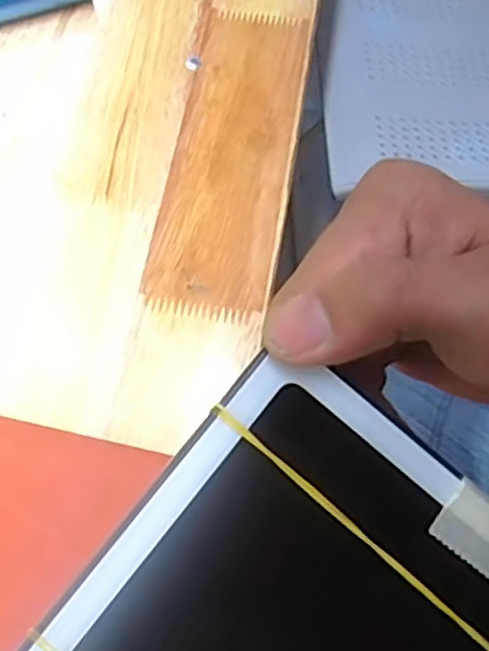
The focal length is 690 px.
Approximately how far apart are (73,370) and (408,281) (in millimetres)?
234

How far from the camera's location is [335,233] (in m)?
0.192

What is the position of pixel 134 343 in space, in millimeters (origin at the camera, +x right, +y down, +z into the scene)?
(-60, 9, 370)

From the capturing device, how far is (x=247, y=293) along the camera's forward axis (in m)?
0.385

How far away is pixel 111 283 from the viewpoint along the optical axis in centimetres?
38.3

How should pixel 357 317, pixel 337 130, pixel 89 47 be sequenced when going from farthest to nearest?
pixel 337 130 → pixel 89 47 → pixel 357 317

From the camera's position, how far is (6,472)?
0.331 meters

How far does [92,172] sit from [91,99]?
5.9cm

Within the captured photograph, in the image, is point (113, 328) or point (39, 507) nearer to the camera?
point (39, 507)

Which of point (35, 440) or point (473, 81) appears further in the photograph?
point (473, 81)

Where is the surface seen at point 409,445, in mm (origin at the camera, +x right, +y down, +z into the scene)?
(43, 32, 186)

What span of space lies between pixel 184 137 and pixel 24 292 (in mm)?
140

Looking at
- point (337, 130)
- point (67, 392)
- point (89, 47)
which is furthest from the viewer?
point (337, 130)

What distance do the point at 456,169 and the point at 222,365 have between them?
20.30 inches

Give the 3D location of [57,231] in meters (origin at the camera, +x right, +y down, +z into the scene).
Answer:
(-0.108, -0.054, 0.394)

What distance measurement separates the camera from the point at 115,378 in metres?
0.361

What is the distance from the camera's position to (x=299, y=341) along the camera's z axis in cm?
17.6

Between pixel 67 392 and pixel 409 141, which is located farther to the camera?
pixel 409 141

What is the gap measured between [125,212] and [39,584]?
207mm

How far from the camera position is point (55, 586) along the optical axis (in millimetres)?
309

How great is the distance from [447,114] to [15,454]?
0.663 metres

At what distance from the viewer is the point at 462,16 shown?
875 millimetres

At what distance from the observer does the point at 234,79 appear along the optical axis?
0.449 metres
